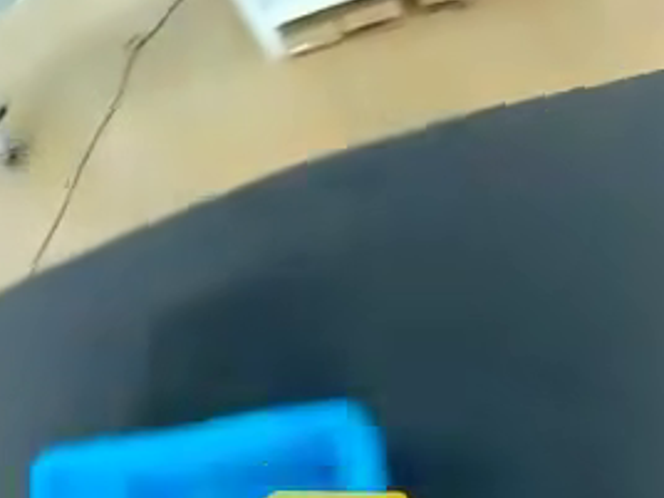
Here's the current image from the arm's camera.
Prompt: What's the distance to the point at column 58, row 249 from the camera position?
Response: Maybe 142.2 cm.

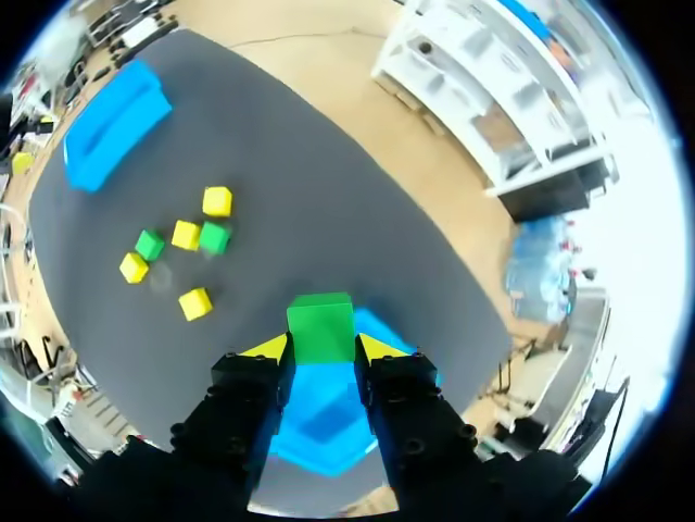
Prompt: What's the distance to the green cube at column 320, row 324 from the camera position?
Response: Maybe 13.5 cm.

